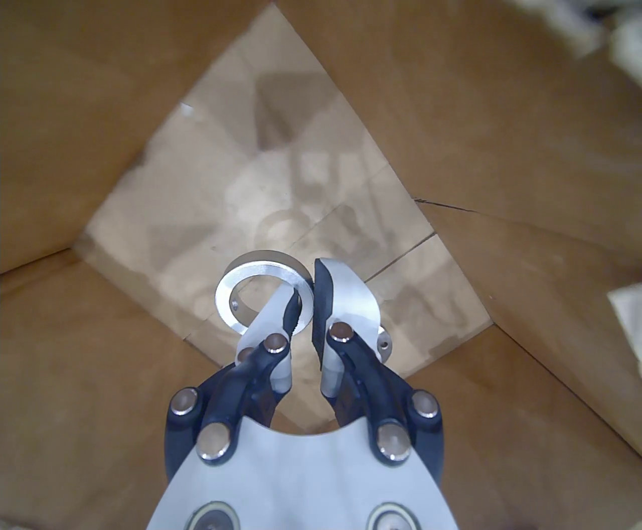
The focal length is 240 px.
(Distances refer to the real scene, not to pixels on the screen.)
**What is the distance between the point at (x=253, y=90) and the point at (x=231, y=232), measured point to point?**
9.6cm

**For the point at (x=253, y=90) and the point at (x=391, y=205), whose distance to the camera is larger?**
the point at (x=391, y=205)

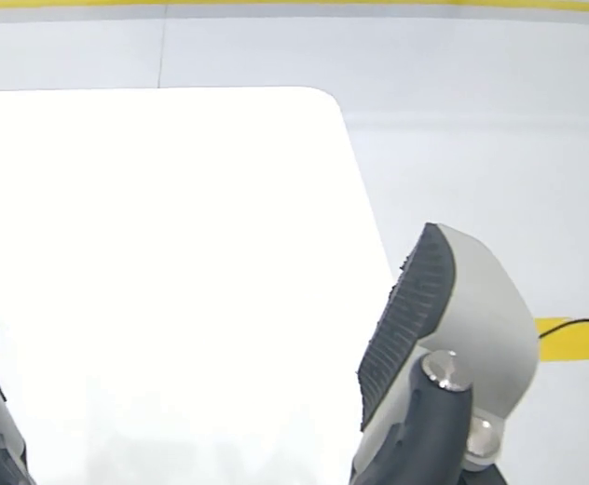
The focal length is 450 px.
**What is the distance between the point at (x=475, y=184) and the point at (x=27, y=47), measured point to point?**
155.9cm

**For the point at (x=27, y=47) and the point at (x=138, y=453), whose distance to the camera is larger?**
the point at (x=27, y=47)

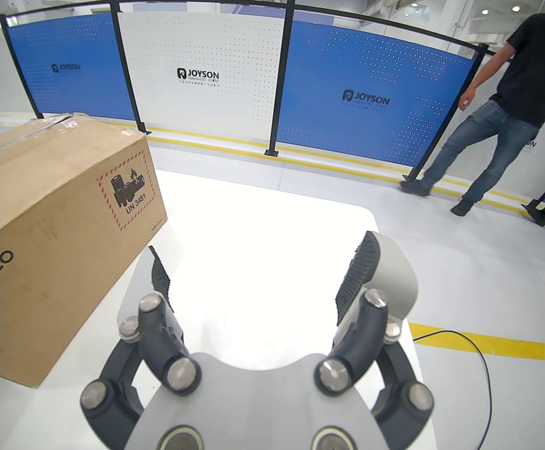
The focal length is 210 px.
**What is the distance between the point at (x=144, y=229) and the point at (x=366, y=211), measured point to point?**
47.2cm

**For the point at (x=144, y=229) and the point at (x=423, y=156), whose distance to the camera is larger?**
the point at (x=423, y=156)

